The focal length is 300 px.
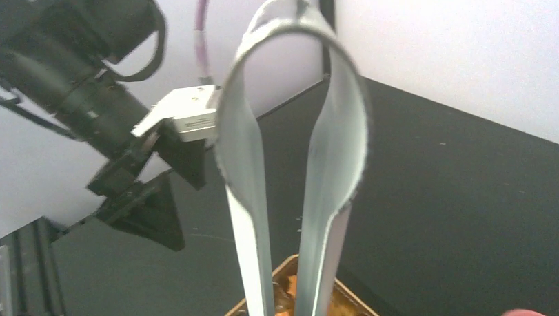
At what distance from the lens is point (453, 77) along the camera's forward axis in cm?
57.6

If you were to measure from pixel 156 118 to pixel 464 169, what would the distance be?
17.81 inches

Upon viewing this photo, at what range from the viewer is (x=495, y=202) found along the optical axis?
415 mm

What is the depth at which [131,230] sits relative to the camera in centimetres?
25.7

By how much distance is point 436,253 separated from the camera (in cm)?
37.3

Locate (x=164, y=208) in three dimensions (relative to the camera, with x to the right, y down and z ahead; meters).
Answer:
(-0.097, 0.043, 0.252)

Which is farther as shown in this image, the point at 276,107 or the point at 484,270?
the point at 276,107

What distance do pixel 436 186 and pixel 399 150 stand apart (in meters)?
0.093

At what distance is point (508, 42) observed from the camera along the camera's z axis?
0.477 meters

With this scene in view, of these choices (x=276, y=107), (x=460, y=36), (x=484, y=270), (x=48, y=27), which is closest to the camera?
(x=48, y=27)

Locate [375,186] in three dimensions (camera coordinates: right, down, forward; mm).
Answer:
(151, 45, 467)

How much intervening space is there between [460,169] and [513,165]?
0.254 feet

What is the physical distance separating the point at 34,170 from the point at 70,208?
99 millimetres

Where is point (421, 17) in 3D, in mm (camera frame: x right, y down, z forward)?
(270, -267, 564)

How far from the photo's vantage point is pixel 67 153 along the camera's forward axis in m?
0.518

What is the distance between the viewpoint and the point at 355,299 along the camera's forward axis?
0.964 ft

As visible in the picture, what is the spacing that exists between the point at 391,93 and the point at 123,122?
1.868ft

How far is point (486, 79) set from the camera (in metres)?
0.531

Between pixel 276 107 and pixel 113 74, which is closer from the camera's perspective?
pixel 113 74

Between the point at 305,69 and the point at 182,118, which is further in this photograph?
the point at 305,69

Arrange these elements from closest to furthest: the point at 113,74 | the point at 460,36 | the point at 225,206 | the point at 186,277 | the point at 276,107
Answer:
the point at 113,74 < the point at 186,277 < the point at 225,206 < the point at 460,36 < the point at 276,107

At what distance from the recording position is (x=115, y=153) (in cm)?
24.3

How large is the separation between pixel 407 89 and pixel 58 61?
64.7cm
